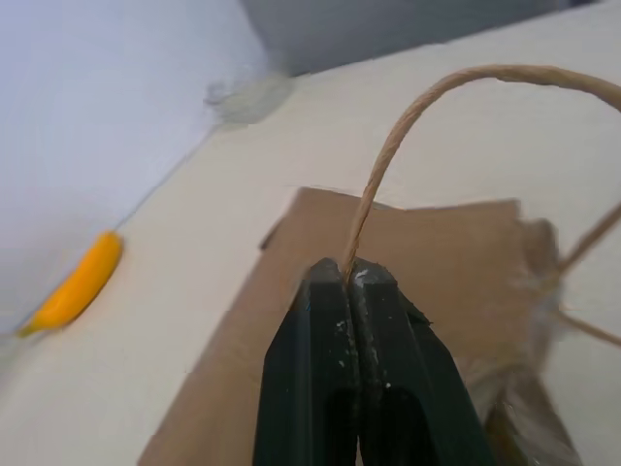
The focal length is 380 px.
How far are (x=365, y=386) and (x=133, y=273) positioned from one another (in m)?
0.489

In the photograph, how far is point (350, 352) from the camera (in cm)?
6.3

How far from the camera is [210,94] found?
0.726m

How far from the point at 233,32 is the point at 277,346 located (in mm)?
828

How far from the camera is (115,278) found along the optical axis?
1.640ft

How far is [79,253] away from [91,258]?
0.100 meters

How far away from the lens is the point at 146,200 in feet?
2.126

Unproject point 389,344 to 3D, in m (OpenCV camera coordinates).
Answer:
(0.013, 0.018, 0.064)

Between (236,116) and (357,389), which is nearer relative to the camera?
(357,389)

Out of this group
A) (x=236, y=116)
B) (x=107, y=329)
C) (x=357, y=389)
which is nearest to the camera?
(x=357, y=389)

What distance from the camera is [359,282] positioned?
79 millimetres

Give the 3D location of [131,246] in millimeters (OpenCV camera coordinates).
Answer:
(-258, 16, 546)

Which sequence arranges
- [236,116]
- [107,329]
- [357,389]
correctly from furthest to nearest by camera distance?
1. [236,116]
2. [107,329]
3. [357,389]

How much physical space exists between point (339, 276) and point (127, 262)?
0.502 metres

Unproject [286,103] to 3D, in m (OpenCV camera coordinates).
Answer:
(-0.044, -0.238, 0.691)

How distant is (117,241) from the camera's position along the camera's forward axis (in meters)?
0.532

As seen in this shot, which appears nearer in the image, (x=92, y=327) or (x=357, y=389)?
(x=357, y=389)

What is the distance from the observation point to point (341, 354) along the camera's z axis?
6.2 cm

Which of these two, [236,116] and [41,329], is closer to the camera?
[41,329]

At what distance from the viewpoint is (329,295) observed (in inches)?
3.00

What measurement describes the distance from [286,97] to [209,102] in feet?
0.496

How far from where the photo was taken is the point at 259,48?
2.674ft

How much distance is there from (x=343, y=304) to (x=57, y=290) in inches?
20.01
